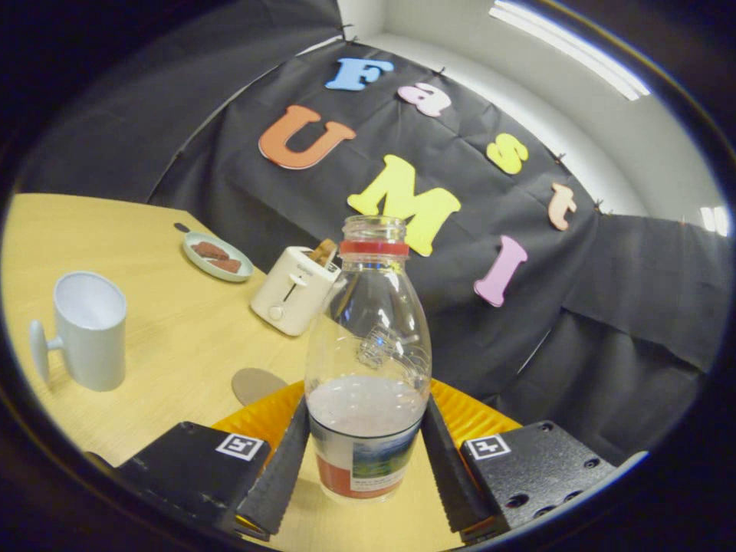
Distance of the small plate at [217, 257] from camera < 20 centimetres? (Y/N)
N
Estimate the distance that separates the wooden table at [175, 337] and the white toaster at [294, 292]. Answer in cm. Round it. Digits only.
23
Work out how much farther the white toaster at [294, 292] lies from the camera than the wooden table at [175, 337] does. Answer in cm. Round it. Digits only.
19
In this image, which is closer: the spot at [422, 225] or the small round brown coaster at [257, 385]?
small round brown coaster at [257, 385]
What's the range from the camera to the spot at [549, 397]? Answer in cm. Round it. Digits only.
69
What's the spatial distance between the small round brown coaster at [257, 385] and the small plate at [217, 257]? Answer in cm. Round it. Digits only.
42
